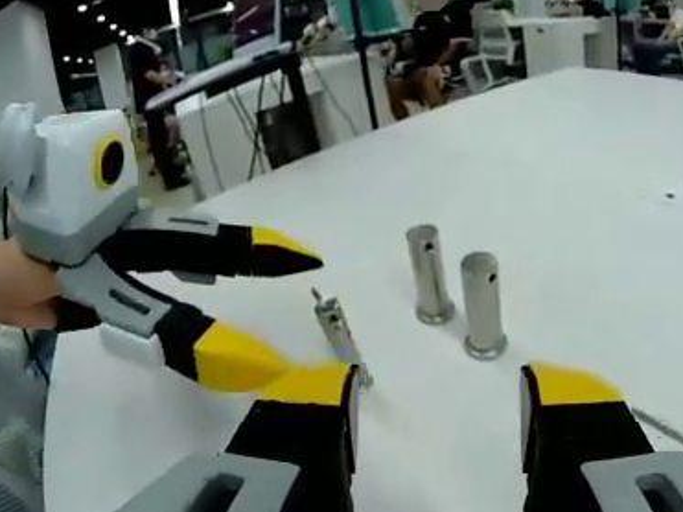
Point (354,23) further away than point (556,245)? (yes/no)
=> yes
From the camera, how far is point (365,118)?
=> approx. 198.3 centimeters
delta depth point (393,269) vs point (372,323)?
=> approx. 4.4 centimeters
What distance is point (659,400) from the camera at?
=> approx. 14.1 centimeters
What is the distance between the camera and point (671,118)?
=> approx. 40.6 centimeters
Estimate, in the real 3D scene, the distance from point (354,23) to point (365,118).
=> approx. 54.6 centimeters
